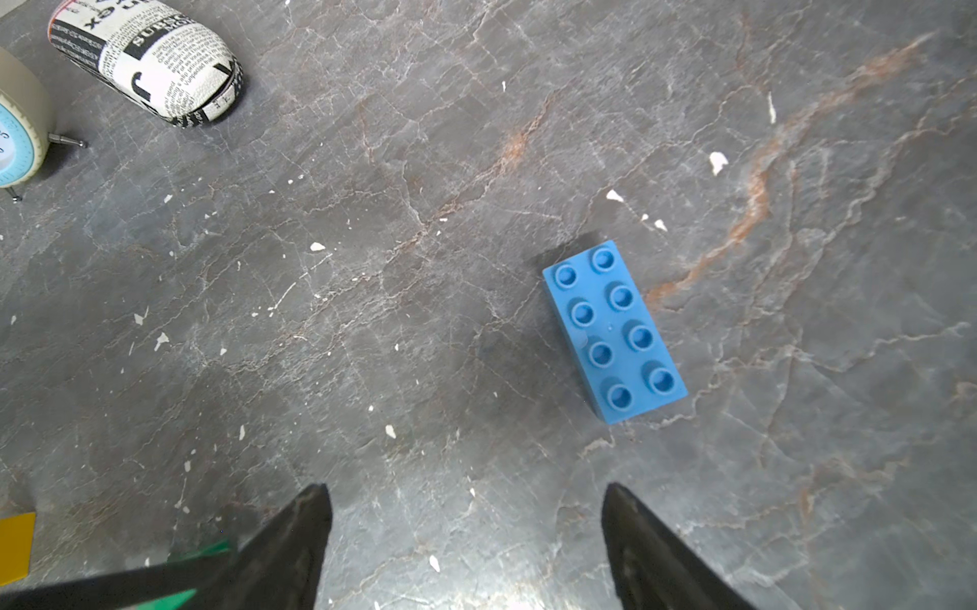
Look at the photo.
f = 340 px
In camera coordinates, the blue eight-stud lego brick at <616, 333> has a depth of 13.6 cm.
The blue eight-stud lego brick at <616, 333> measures 3.3 cm across.
